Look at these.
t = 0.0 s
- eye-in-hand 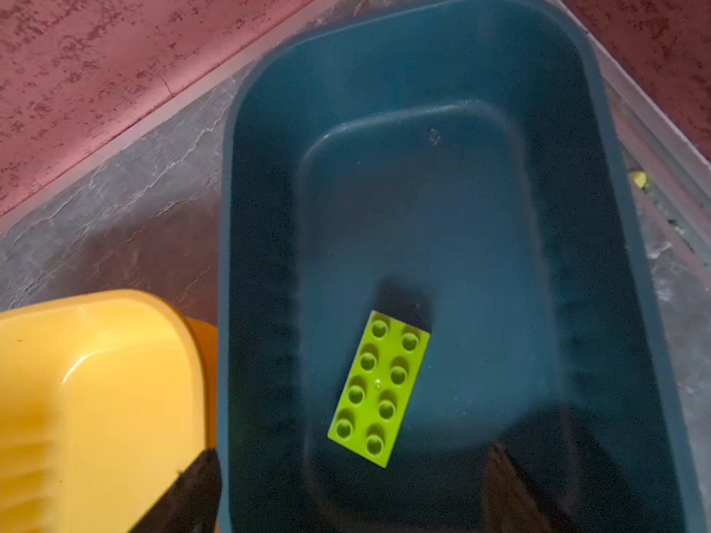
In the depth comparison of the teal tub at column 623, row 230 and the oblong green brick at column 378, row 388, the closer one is the teal tub.
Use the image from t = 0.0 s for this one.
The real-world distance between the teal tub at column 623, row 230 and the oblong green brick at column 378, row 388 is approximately 12 centimetres.
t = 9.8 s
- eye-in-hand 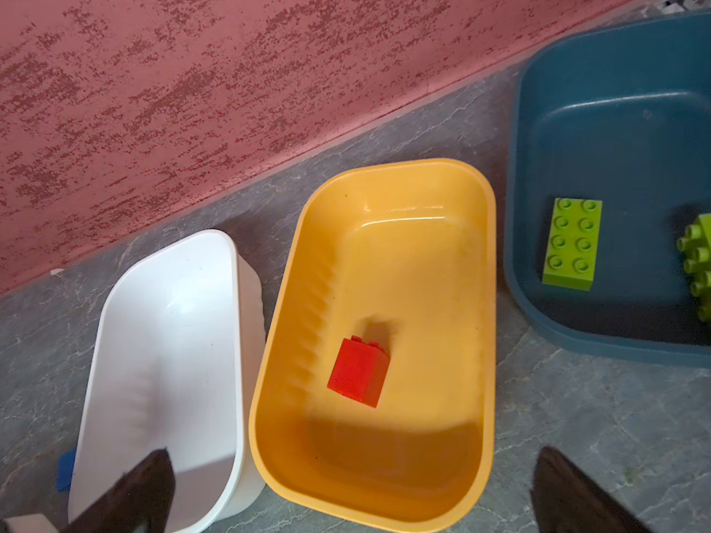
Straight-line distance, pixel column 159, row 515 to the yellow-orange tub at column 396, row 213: 30 centimetres.
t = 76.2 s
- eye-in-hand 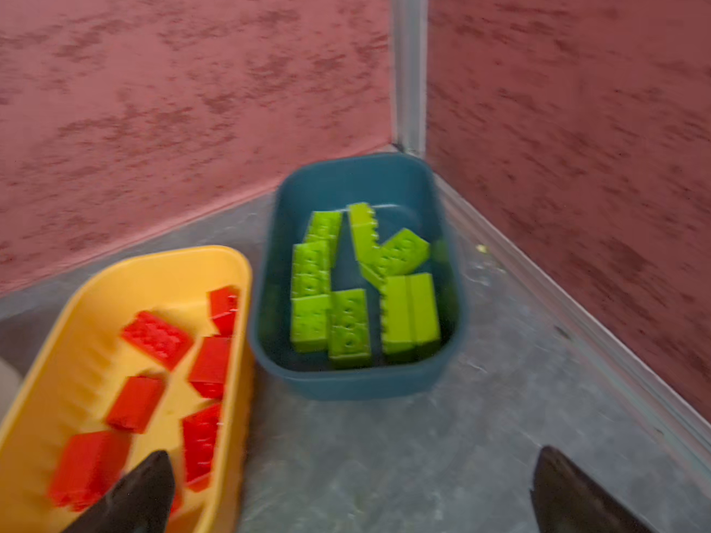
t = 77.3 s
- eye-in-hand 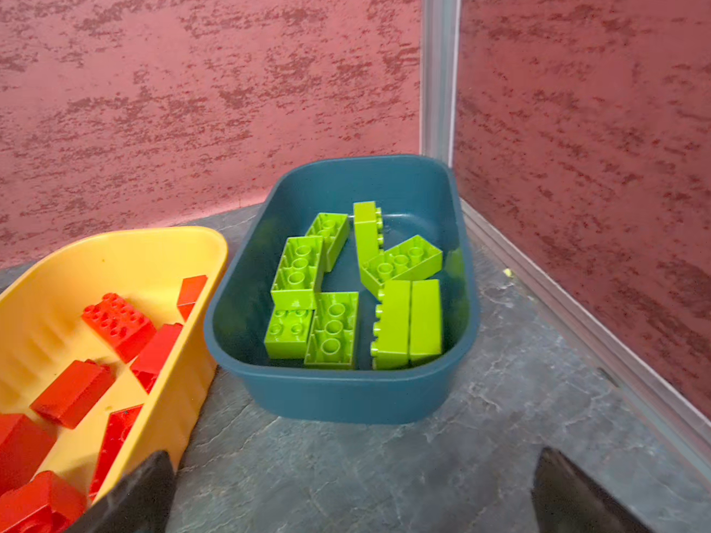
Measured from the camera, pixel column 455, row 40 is 44 centimetres away.
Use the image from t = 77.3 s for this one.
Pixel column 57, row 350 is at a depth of 29 centimetres.
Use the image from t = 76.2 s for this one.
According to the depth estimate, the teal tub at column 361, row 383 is 25 centimetres from the camera.
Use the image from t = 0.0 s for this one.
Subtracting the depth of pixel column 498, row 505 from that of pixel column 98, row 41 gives 16 centimetres.
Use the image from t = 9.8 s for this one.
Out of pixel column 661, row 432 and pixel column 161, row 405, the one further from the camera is pixel column 161, row 405.
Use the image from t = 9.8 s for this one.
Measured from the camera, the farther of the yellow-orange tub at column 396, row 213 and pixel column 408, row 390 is the yellow-orange tub at column 396, row 213.
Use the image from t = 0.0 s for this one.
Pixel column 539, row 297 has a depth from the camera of 19 centimetres.
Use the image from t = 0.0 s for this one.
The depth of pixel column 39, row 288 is 27 centimetres.
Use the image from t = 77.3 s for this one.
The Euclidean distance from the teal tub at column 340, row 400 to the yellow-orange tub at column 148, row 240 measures 22 centimetres.
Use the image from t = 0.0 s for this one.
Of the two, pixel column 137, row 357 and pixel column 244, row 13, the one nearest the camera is pixel column 137, row 357.
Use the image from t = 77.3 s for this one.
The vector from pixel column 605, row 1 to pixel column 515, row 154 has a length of 14 centimetres.
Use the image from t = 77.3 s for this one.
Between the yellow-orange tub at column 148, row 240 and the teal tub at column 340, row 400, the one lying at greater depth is the yellow-orange tub.
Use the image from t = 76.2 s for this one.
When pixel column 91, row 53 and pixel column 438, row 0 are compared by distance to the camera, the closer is pixel column 91, row 53.
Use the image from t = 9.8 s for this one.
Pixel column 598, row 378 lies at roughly 25 centimetres from the camera.
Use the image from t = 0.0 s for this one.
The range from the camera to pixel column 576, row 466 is 17 centimetres.
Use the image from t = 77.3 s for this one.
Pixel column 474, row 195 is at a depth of 48 centimetres.
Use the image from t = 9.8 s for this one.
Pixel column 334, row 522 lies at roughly 27 centimetres from the camera.
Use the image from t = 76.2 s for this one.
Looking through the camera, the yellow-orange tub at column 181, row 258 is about 34 centimetres away.
